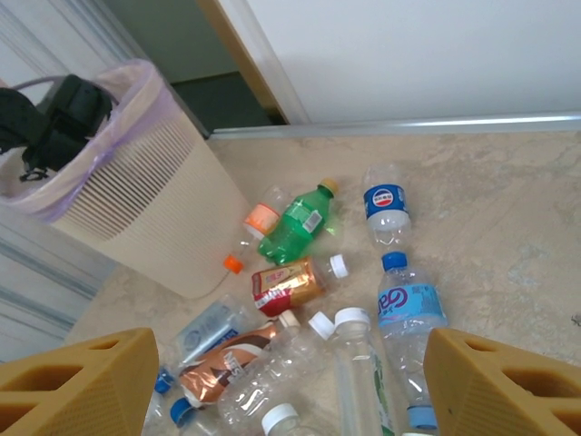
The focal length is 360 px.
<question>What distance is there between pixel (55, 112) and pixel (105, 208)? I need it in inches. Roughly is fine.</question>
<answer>6 in</answer>
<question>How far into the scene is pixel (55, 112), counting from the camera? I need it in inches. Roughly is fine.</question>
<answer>18 in</answer>
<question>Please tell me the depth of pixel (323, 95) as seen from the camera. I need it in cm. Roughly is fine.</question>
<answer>77 cm</answer>
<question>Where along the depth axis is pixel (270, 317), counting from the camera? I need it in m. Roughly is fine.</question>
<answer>0.49 m</answer>
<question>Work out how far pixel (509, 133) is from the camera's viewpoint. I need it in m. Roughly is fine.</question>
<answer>0.52 m</answer>
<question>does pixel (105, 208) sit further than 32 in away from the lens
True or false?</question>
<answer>False</answer>
